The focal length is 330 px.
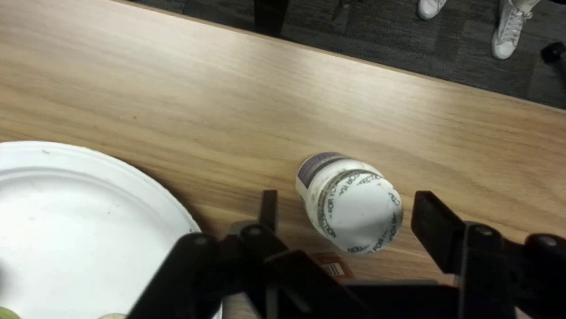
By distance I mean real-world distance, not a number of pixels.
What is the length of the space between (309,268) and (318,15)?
128.6 centimetres

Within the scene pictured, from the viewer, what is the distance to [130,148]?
0.227 metres

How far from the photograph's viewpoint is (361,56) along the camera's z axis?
126.6 cm

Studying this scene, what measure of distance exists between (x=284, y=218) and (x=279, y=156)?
45mm

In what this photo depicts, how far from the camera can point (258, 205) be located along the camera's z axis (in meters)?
0.237

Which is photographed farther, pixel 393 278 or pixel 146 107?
pixel 393 278

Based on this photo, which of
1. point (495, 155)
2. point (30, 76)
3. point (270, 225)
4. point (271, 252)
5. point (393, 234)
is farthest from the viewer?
point (495, 155)

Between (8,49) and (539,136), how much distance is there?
37.3 cm

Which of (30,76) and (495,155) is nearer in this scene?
(30,76)

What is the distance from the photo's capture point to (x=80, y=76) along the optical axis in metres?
0.220

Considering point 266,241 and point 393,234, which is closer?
point 266,241

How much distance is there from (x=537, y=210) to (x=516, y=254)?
0.592ft

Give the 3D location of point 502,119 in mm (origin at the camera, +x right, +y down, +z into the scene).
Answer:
(162, -30, 244)

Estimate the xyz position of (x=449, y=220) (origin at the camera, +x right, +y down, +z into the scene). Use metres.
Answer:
(0.065, 0.024, 0.130)

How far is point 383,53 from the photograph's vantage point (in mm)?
1272

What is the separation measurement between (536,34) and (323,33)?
84.8 centimetres

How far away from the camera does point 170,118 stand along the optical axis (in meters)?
0.227

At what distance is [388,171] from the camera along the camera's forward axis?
0.794ft

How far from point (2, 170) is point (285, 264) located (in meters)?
0.202

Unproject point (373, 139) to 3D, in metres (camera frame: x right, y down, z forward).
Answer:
(0.065, -0.014, 0.239)

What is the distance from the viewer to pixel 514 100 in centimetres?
24.3

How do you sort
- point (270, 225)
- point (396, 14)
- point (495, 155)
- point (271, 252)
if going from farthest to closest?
point (396, 14), point (495, 155), point (270, 225), point (271, 252)

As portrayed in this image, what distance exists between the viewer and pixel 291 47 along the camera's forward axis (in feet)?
0.750
